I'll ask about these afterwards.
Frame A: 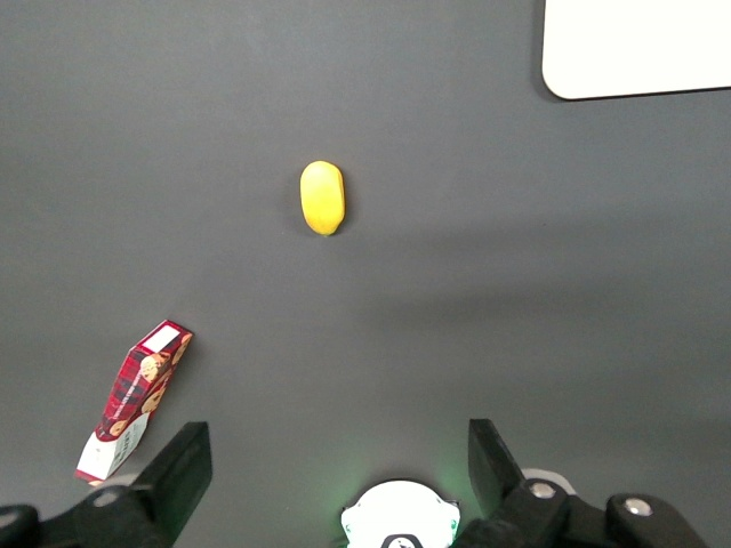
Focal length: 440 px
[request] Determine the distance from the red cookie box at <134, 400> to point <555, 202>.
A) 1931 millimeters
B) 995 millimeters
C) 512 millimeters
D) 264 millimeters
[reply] C
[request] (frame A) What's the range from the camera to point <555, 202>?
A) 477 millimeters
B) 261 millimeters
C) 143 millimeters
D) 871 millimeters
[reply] A
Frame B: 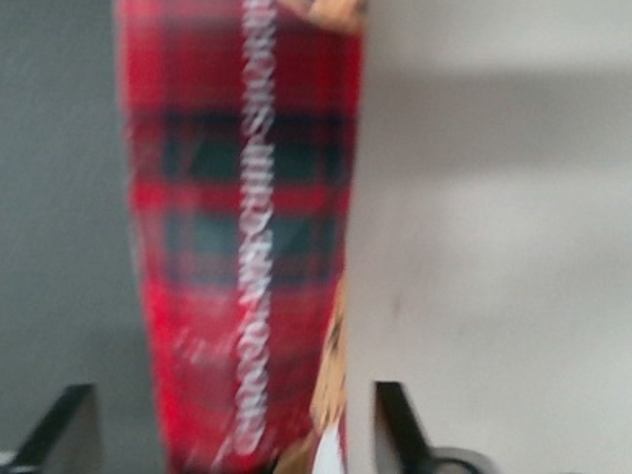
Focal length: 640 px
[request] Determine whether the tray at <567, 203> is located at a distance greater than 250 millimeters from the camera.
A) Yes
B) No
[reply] B
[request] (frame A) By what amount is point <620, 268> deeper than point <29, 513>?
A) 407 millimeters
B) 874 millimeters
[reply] A
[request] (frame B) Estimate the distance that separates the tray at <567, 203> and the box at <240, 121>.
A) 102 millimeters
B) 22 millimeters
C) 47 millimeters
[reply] A
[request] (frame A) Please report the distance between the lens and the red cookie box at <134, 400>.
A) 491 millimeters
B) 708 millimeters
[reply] A
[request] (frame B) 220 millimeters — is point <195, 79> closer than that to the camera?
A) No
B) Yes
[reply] B
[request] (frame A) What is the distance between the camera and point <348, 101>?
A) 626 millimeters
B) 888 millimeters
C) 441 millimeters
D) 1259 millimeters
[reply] C
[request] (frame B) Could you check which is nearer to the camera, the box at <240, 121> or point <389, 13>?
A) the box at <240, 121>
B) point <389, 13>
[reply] A
